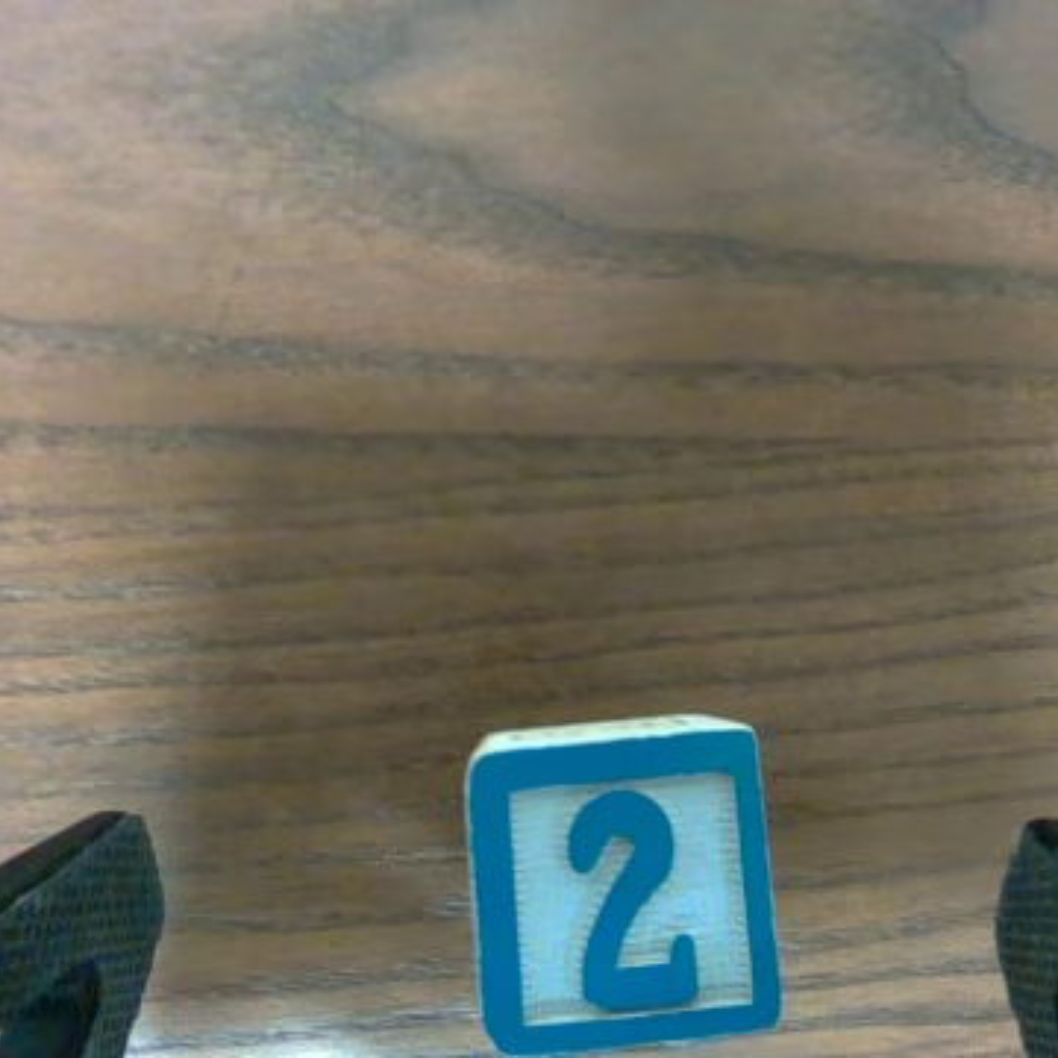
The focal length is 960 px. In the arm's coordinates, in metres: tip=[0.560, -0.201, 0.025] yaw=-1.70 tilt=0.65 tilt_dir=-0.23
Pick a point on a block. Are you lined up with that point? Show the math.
Block: pixel (618, 850)
Going straight down, the gripper lands at: (562, 869)
Error right in the image ~ 0.006 m
Error up in the image ~ 0.003 m
Image right, in the arm's axes = (cos(yaw), sin(yaw)) = (cos(-1.70), sin(-1.70)) = (-0.129, -0.992)
Image up, in the arm's axes = (-sin(yaw), cos(yaw)) = (0.992, -0.129)
Move = error right * image right + error up * image up = 0.006 * (-0.129, -0.992) + 0.003 * (0.992, -0.129) = (0.002, -0.006) m
Target = tip + move = (0.560, -0.201) + (0.002, -0.006) = (0.562, -0.207) m
Length of the move = sqrt(0.002**2 + (-0.006)**2) = 0.006 m
Lined up (within 0.02 m)? 0.006 < 0.02, so yes
